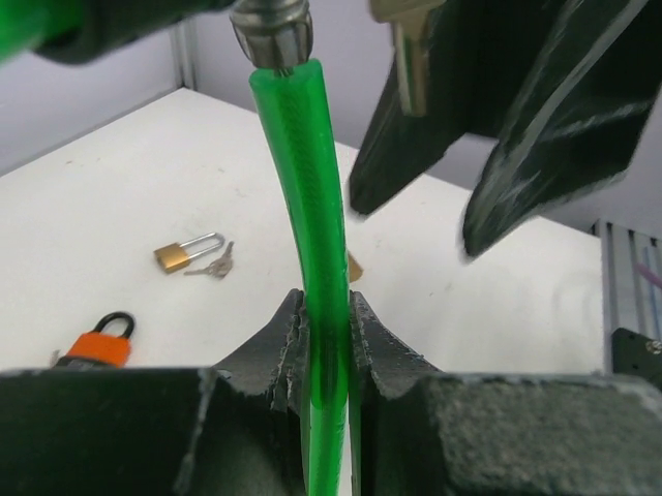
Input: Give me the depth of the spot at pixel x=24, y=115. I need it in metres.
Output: Estimated at 0.515 m.
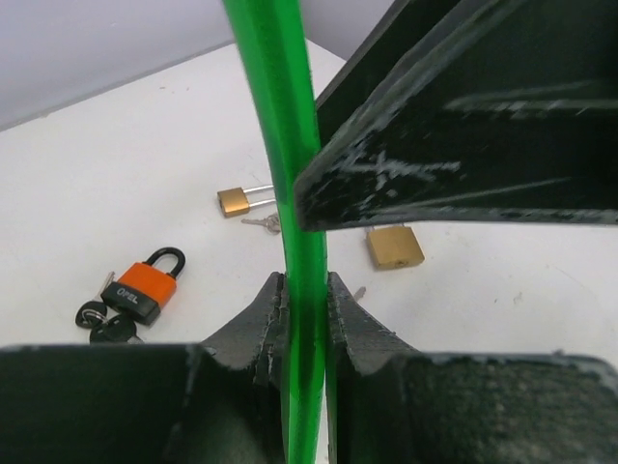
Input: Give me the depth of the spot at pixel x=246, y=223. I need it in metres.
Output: Estimated at 0.386 m.
